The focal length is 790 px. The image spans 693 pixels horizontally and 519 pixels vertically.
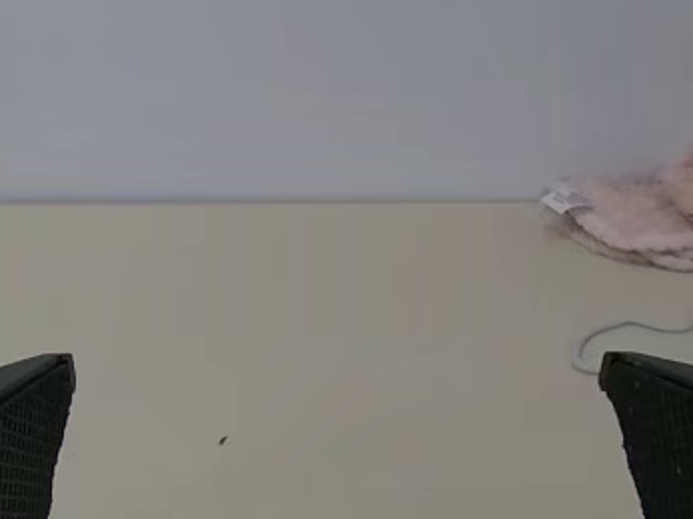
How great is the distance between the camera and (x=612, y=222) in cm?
51.9

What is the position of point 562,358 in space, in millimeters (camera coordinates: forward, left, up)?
(402, -106, -50)

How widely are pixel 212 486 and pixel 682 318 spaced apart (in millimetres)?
276

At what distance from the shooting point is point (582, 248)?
533 mm

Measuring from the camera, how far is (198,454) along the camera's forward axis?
32.4 centimetres

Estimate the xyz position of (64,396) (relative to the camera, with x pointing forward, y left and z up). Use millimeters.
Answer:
(96, 36, -17)

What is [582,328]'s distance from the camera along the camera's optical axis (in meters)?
0.432

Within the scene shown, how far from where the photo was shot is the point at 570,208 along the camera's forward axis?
1.768 feet

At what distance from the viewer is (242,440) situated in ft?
1.095

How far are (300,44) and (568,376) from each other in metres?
0.309

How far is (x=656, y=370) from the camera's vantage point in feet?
0.319

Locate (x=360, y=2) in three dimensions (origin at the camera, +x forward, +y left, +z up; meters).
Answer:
(0.554, -0.008, 0.176)

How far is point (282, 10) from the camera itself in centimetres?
55.8

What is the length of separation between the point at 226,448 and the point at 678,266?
311 mm

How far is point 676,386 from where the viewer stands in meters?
0.091
